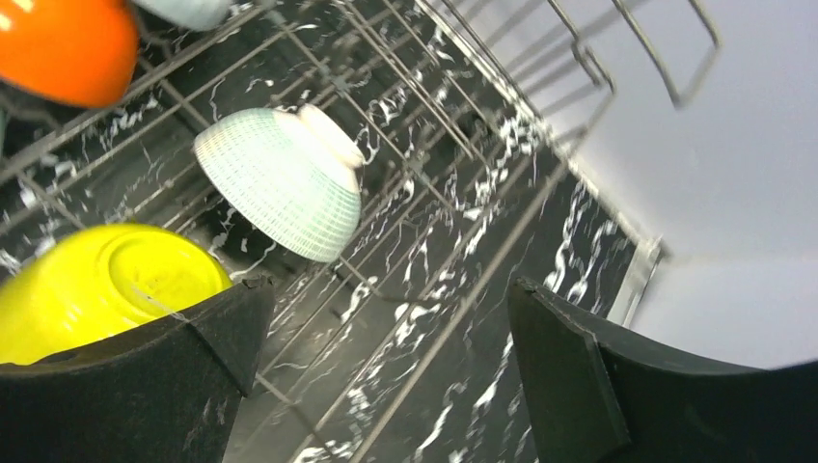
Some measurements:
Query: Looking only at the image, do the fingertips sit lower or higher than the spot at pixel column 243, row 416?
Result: Higher.
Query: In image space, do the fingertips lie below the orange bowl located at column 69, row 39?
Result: Yes.
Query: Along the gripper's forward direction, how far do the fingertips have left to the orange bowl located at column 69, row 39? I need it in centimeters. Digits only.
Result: 14.2
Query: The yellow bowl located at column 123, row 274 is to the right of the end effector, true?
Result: No.
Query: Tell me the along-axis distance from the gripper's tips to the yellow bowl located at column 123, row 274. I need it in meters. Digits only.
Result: 0.031
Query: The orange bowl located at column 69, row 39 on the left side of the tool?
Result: Yes.
